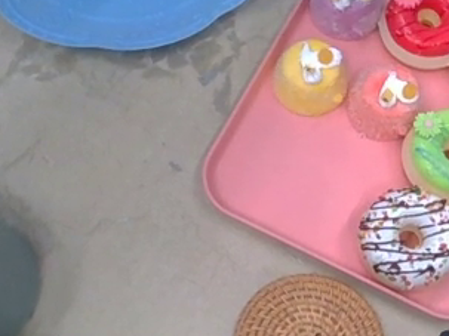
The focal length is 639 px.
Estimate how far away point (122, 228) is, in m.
0.447
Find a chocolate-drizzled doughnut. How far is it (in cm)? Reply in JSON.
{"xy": [409, 237], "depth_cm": 42.5}
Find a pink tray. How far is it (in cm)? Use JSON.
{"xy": [279, 184], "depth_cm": 45.7}
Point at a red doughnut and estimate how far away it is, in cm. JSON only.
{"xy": [427, 21], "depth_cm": 47.3}
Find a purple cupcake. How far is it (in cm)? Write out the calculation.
Position in the image: (347, 11)
Edge pixels: (313, 18), (382, 3)
Apparent size = √((382 − 313)² + (18 − 3)²) = 71 px
Actual size ≈ 5.2 cm
Depth = focal length × actual size / apparent size = 639 × 5.2 / 71 = 46.8 cm
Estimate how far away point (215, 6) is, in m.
0.490
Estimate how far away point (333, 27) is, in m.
0.476
